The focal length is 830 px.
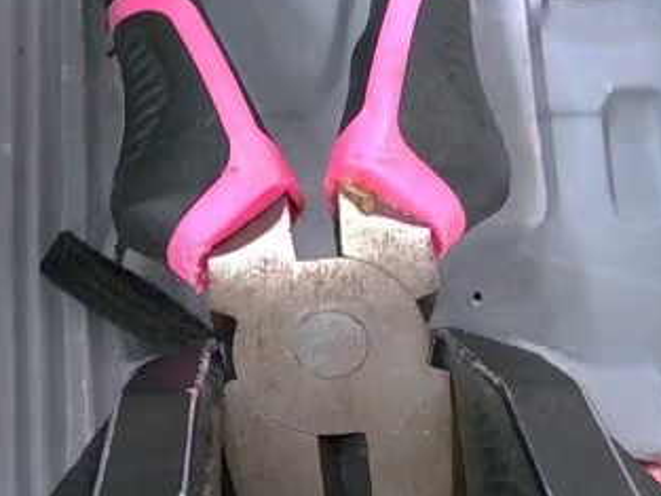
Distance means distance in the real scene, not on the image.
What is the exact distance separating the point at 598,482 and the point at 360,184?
0.150ft

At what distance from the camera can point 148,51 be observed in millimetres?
108

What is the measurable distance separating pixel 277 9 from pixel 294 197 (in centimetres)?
4.9

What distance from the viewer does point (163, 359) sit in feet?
0.284

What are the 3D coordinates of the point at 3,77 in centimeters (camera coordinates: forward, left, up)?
(11.9, 4.7, 2.5)

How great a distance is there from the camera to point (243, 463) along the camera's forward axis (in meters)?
0.083

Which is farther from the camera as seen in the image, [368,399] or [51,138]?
[51,138]

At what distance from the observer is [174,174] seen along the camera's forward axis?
9.8 centimetres

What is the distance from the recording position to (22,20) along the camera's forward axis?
0.121m

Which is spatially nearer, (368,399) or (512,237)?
(368,399)

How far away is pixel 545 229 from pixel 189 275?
0.063 meters

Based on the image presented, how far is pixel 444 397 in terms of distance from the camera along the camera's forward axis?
0.287ft

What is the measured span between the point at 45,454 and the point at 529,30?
0.317 feet

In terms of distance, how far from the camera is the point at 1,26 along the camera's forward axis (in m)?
0.120

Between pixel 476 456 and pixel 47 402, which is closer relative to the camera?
pixel 476 456

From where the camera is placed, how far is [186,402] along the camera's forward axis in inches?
2.95

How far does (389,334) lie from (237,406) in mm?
18

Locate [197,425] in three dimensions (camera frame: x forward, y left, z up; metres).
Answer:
(0.072, 0.012, -0.016)

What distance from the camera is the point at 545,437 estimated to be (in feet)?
0.227

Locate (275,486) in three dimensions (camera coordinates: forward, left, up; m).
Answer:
(0.082, 0.005, -0.024)

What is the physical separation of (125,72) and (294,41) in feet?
0.117
